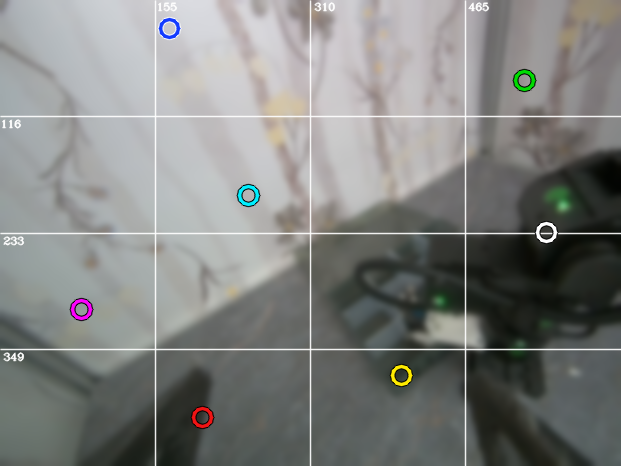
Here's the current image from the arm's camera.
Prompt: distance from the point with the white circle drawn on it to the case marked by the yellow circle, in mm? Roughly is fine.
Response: 293 millimeters

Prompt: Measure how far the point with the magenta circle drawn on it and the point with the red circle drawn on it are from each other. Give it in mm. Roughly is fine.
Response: 581 millimeters

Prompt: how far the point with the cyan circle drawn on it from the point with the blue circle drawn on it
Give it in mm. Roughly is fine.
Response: 279 millimeters

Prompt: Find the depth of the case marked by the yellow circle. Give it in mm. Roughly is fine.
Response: 374 millimeters

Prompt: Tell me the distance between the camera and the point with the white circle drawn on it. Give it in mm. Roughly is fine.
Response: 159 millimeters

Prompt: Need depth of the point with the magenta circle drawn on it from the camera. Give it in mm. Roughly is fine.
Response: 528 millimeters

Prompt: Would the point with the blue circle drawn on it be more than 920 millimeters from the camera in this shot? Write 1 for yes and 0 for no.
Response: 0

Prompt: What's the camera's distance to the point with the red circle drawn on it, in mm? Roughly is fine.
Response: 97 millimeters

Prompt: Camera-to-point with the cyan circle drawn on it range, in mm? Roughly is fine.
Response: 570 millimeters

